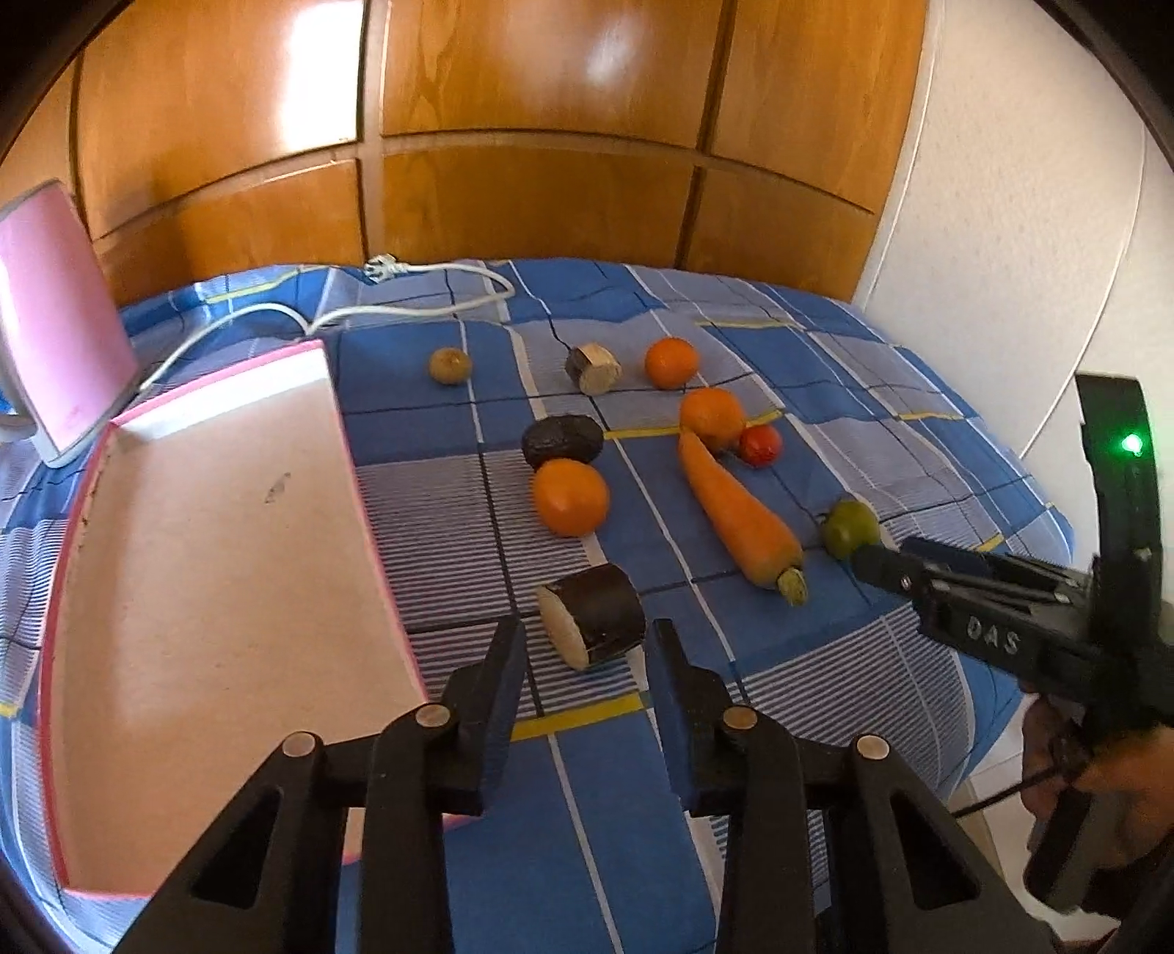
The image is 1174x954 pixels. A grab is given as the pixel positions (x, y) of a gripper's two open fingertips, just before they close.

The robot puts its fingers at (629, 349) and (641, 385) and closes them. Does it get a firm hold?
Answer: No

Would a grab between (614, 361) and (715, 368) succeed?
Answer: Yes

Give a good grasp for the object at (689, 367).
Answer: [[621, 365], [716, 376]]

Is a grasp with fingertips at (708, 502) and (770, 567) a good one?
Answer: No

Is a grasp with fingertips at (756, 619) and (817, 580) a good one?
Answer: No

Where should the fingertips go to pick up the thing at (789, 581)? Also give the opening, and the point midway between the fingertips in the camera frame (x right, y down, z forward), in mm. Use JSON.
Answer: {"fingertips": [[682, 556], [785, 514]], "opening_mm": 71, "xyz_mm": [76, 11, 211]}

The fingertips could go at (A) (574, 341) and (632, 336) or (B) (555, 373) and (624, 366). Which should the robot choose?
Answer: B

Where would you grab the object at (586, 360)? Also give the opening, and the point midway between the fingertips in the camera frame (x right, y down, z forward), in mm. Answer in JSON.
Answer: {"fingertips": [[549, 376], [634, 371]], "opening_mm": 61, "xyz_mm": [7, -92, 291]}

